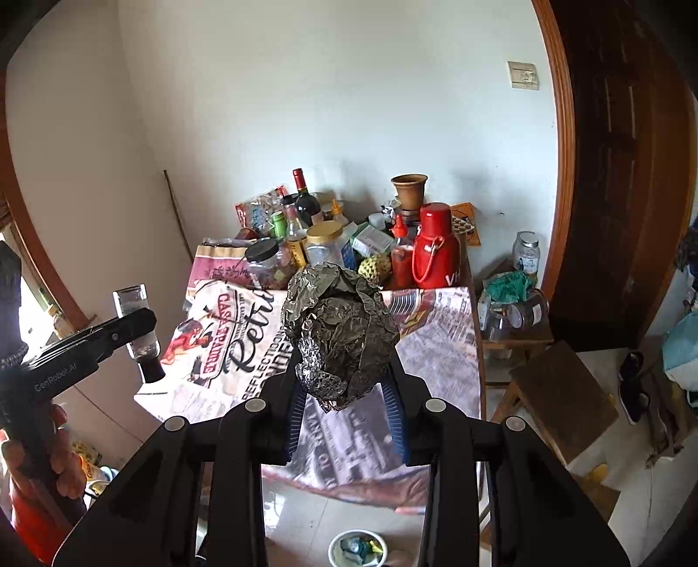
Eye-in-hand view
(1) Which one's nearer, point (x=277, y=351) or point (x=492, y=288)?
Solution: point (x=277, y=351)
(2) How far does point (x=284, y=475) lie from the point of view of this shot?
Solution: approx. 33.2 cm
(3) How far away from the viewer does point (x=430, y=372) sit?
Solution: approx. 42.0 cm
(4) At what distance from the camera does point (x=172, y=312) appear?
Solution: approx. 104.4 cm
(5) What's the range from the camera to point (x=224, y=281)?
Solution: approx. 68.4 cm
